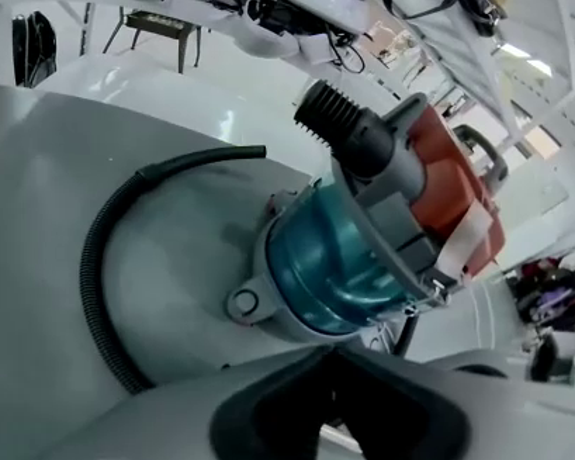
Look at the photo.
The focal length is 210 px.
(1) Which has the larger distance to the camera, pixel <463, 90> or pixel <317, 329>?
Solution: pixel <463, 90>
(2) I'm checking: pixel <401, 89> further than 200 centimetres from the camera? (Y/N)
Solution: N
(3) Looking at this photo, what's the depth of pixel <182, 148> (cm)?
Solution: 56.6
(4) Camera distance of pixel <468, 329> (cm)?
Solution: 81.4
